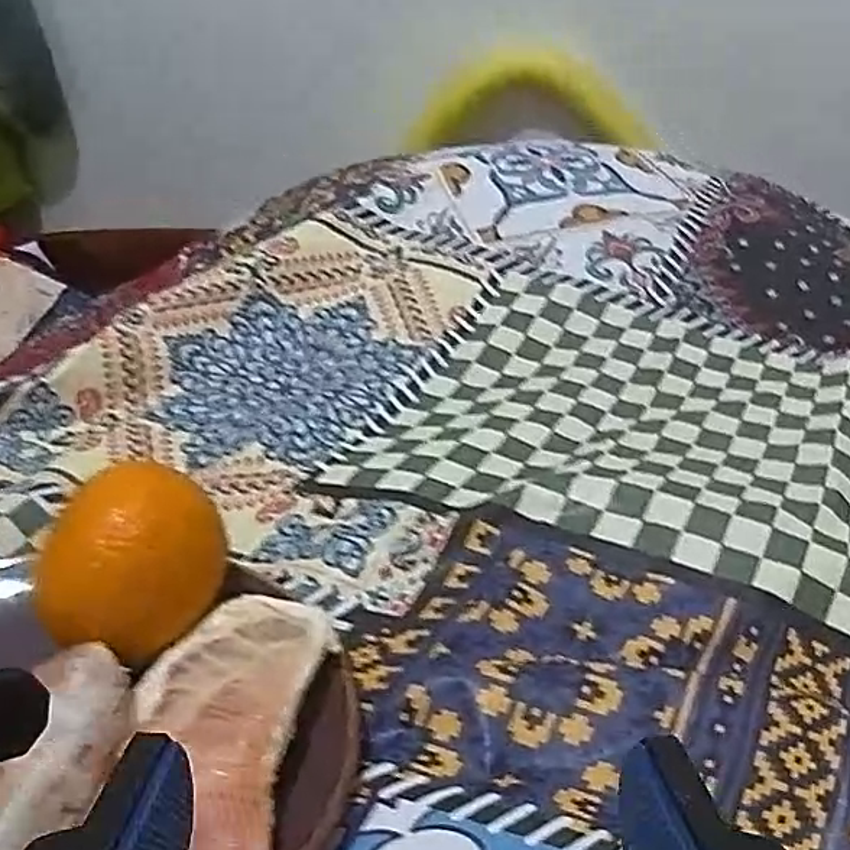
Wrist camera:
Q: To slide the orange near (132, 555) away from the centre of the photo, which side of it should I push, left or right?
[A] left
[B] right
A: [B] right
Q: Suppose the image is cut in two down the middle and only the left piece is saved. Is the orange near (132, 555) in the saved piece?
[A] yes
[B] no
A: [A] yes
